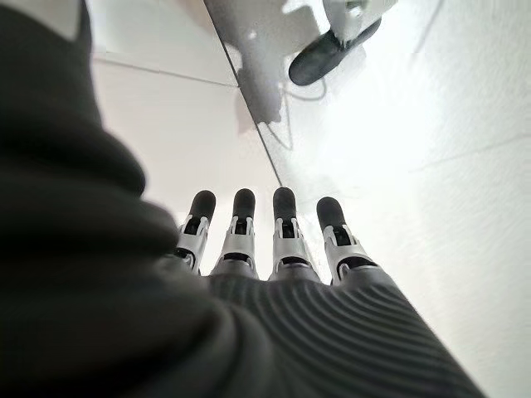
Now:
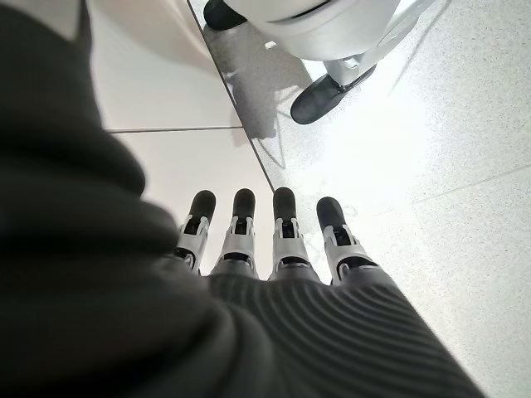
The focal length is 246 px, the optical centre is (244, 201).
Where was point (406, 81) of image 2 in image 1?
[411, 40]
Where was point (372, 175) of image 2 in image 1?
[371, 141]
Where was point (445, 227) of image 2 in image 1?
[440, 196]
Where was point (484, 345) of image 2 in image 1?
[470, 313]
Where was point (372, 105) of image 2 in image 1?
[374, 66]
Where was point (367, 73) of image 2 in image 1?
[370, 29]
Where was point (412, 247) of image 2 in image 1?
[406, 215]
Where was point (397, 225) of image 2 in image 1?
[392, 193]
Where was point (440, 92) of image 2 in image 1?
[445, 52]
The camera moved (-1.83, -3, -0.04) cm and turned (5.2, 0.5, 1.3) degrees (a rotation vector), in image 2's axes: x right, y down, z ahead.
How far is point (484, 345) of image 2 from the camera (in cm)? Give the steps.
In image 1: (470, 313)
Lens distortion: too large to triangulate
Depth ≈ 56.0 cm
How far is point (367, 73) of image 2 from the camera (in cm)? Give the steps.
In image 1: (370, 29)
Lens distortion: small
With the camera's turn undone = (370, 29) rotated by (-5.2, -0.5, -1.3) degrees = (357, 58)
Parallax in y = 58 - 73 = -15 px
Pixels from centre = 58 - 201 = -143 px
Depth = (focal length · move down - pixels from centre · move ahead) / parallax = (246 · (-3) - (-143) · (-0.04)) / (-15) = (-738 - 5.72) / (-15) = -743.72 / (-15) = 49.6 cm
